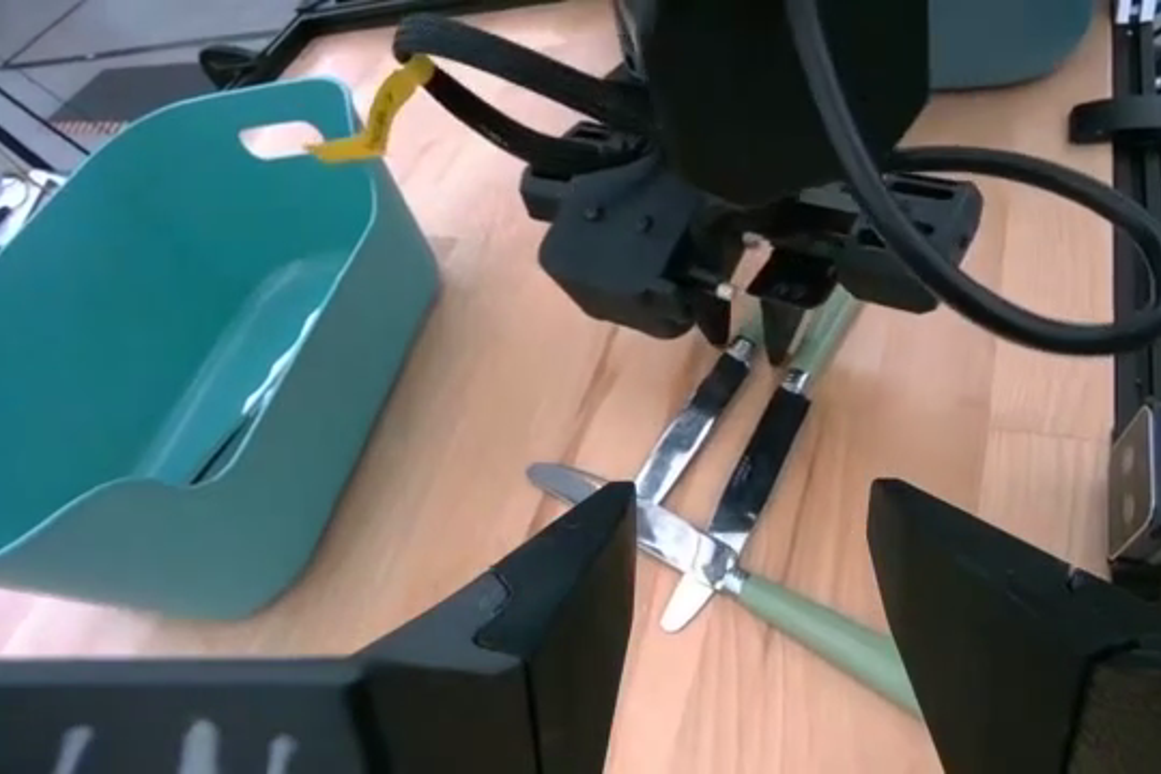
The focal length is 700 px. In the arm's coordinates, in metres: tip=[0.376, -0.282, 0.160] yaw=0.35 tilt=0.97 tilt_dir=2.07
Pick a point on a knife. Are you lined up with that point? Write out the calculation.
Knife: at (854, 646)
Where the gripper would land if lowered vertically: (819, 717)
Gap right in the picture ≈ 0.015 m
Gap up in the picture ≈ 0.023 m
Picture right, in the arm's axes = (cos(yaw), sin(yaw)) = (cos(0.35), sin(0.35)) = (0.939, 0.343)
Picture up, in the arm's axes = (-sin(yaw), cos(yaw)) = (-0.343, 0.939)
Move = gap right · picture right + gap up · picture up = 0.015 · (0.939, 0.343) + 0.023 · (-0.343, 0.939) = (0.006, 0.027) m
Target = tip + move = (0.376, -0.282) + (0.006, 0.027) = (0.382, -0.255) m
Distance to move = √(0.006² + 0.027²) = 0.028 m
Lined up (within 0.02 m)? 0.028 ≥ 0.02, so no
